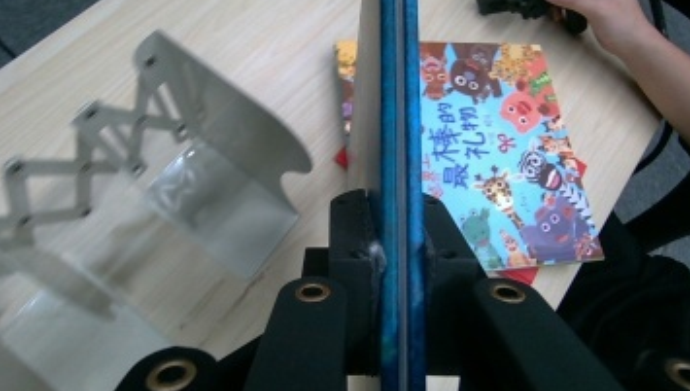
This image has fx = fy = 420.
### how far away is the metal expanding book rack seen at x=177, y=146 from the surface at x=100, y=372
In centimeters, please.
That's roughly 21.8 cm.

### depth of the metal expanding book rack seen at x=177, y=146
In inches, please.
16.9 in, roughly.

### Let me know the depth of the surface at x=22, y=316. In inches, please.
Its depth is about 14.3 in.

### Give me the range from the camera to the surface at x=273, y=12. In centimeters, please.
The depth is 50.0 cm.

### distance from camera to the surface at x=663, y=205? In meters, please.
Roughly 0.664 m from the viewpoint.

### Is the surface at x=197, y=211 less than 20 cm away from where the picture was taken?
No.

